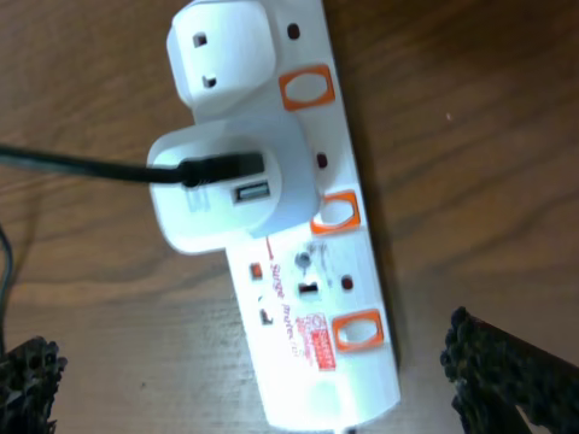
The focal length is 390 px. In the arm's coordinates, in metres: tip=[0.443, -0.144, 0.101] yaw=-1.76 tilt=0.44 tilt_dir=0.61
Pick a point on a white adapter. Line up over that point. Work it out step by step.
White adapter: pixel (218, 215)
Spot straight below the gripper: (297, 269)
Offset right in the picture ≈ -0.025 m
Offset up in the picture ≈ 0.028 m
Picture right, in the arm's axes = (cos(yaw), sin(yaw)) = (cos(-1.76), sin(-1.76)) = (-0.188, -0.982)
Picture up, in the arm's axes = (-sin(yaw), cos(yaw)) = (0.982, -0.188)
Move = offset right · picture right + offset up · picture up = -0.025 · (-0.188, -0.982) + 0.028 · (0.982, -0.188) = (0.032, 0.019) m
Target = tip + move = (0.443, -0.144) + (0.032, 0.019) = (0.475, -0.125) m
Length of the move = √(0.032² + 0.019²) = 0.037 m
Lined up to begin with (within 0.02 m)? 0.037 ≥ 0.02, so no
